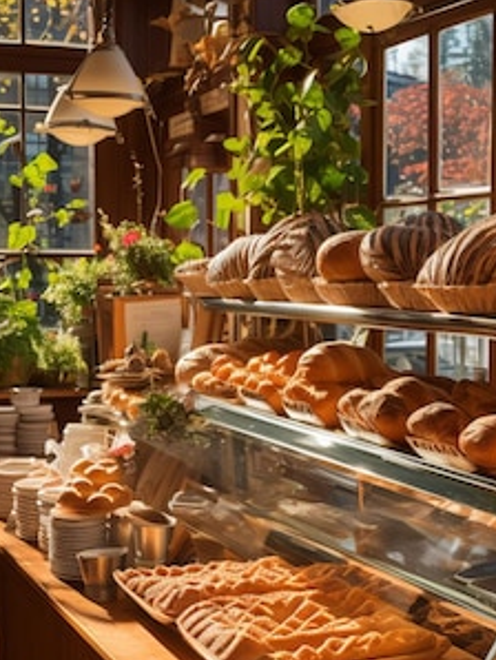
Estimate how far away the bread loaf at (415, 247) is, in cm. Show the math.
Edge pixels: (360, 262), (459, 232)
Physical size ≈ 20.6 cm
Size in pixels = √((459 − 360)² + (262 − 232)²) = 103 px
Focal length ≈ 1360 px
Depth = focal length × physical size ÷ size in pixels = 1360 × 20.6 ÷ 103 = 272.0 cm
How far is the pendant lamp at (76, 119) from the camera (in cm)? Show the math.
Edge pixels: (54, 98), (115, 136)
Physical size ≈ 28.5 cm
Size in pixels = √((115 − 54)² + (136 − 98)²) = 72 px
Depth = focal length × physical size ÷ size in pixels = 1360 × 28.5 ÷ 72 = 538.3 cm
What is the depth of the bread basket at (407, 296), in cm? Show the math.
Edge pixels: (377, 286), (436, 309)
Physical size ≈ 12.4 cm
Size in pixels = √((436 − 377)² + (309 − 286)²) = 63 px
Depth = focal length × physical size ÷ size in pixels = 1360 × 12.4 ÷ 63 = 267.7 cm
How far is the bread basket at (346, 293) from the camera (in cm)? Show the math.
Edge pixels: (316, 292), (383, 296)
Physical size ≈ 14.2 cm
Size in pixels = √((383 − 316)² + (296 − 292)²) = 67 px
Depth = focal length × physical size ÷ size in pixels = 1360 × 14.2 ÷ 67 = 288.2 cm
